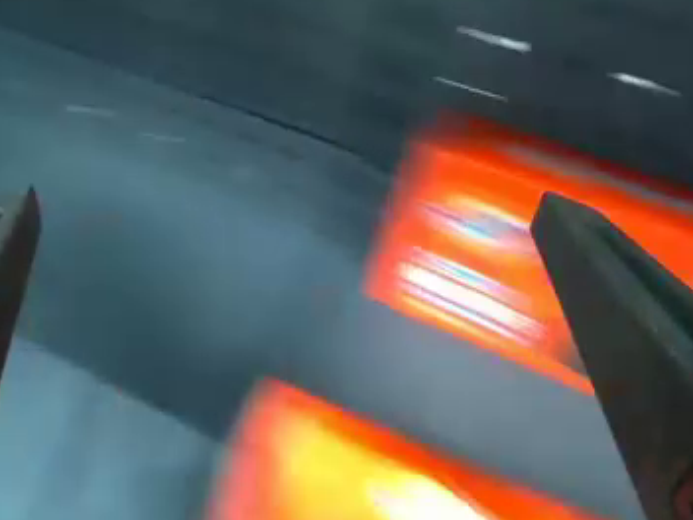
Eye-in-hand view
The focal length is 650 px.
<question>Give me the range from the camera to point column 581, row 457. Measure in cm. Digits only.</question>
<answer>31.5</answer>
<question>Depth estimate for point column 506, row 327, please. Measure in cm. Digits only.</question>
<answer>34.8</answer>
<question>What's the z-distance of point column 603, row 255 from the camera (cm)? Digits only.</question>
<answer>11.1</answer>
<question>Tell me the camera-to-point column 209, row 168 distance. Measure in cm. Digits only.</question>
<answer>39.4</answer>
